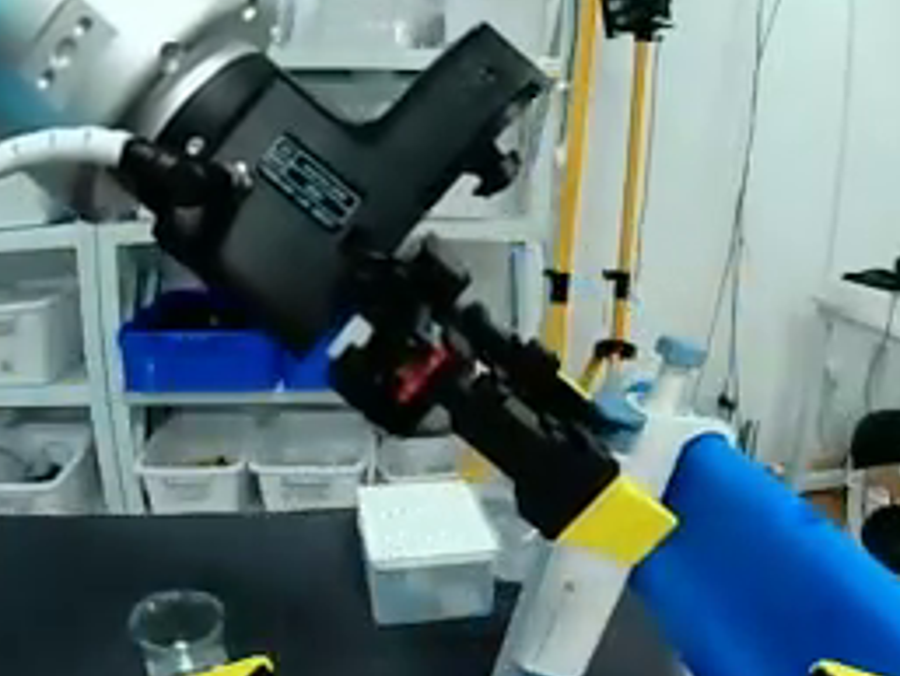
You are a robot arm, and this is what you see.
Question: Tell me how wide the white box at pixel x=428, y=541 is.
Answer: It measures about 102 mm.

